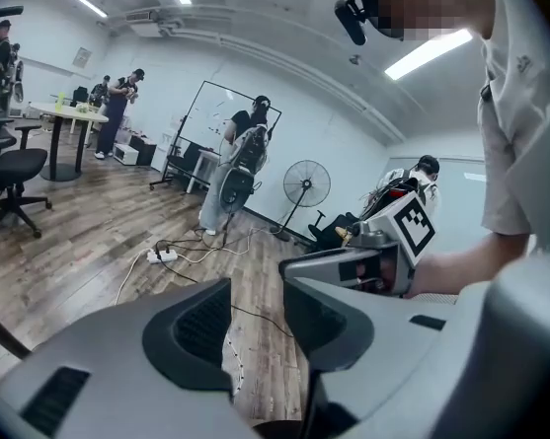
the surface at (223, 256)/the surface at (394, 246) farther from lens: the surface at (223, 256)
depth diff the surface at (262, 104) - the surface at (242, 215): -4.6 ft
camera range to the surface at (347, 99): 6.6 ft
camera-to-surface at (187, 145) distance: 7.6 ft
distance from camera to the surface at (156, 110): 6.6 ft
